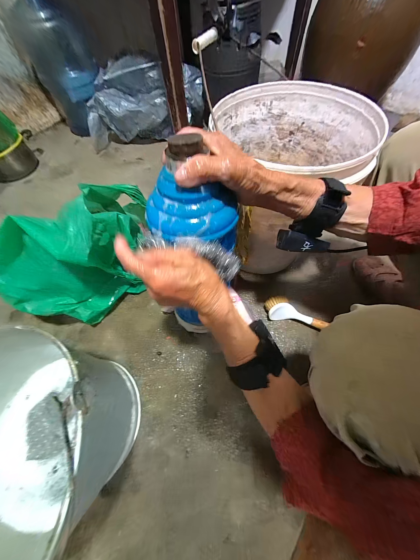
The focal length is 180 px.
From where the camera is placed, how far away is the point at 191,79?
0.83 meters

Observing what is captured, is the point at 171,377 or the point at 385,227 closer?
the point at 385,227

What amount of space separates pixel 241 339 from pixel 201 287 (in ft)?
0.24

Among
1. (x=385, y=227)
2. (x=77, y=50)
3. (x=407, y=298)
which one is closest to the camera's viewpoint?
(x=385, y=227)

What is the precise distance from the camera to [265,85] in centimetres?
37.6

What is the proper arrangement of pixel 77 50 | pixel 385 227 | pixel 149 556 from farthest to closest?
pixel 77 50
pixel 149 556
pixel 385 227

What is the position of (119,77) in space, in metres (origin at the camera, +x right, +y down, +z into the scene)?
(-0.388, -0.865, 0.787)

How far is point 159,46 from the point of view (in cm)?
55.7

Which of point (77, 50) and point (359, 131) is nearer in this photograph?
point (359, 131)

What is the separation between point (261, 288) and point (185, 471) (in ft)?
1.44

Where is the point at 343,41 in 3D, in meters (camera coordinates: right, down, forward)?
(0.416, -0.744, 0.575)

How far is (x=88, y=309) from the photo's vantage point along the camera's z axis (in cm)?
45.2

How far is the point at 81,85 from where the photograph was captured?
89.9 centimetres

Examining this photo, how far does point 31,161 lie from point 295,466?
1.38m

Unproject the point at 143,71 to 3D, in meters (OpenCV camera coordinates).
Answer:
(-0.282, -0.887, 0.784)

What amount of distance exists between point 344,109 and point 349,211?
0.933 feet

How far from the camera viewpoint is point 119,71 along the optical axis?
0.77 metres

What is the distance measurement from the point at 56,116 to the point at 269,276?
5.046 feet

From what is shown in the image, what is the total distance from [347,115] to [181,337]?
58.4cm

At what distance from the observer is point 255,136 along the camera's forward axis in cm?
45.4

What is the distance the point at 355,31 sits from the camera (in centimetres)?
55.2

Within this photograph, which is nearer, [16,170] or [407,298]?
[407,298]

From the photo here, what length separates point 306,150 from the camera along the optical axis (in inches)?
17.48
